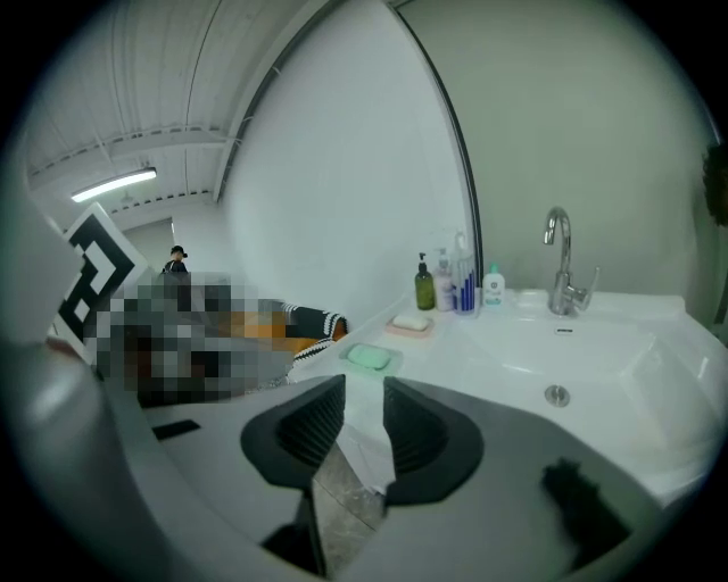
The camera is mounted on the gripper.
Query: How far is the surface at x=236, y=351 from where the picture was taken in inches? Leave out the unit.
Result: 3.8
Query: From where this photo was taken, how far away is the surface at x=303, y=259 in inches? Leave out the unit.
Result: 43.8
Query: Taking depth into account, what's the distance between the surface at x=425, y=392 and the surface at x=385, y=158 in inches? Leave out the unit.
Result: 28.9
Query: Depth reading at the surface at x=385, y=158 in inches? Leave out the unit.
Result: 21.7
Query: For this image, determine the depth of the surface at x=425, y=392. [inches] Leave out the unit.
Result: 3.2
Query: Is the surface at x=425, y=410 more distant from the camera than 6 inches? Write 1 for yes and 0 for no.
Result: 0
Query: What distance separates the surface at x=248, y=348 from the camera in inches? Leave out the unit.
Result: 4.1
Query: Work out how far the surface at x=255, y=366 is from the camera's viewpoint. [inches] Leave out the unit.
Result: 4.2
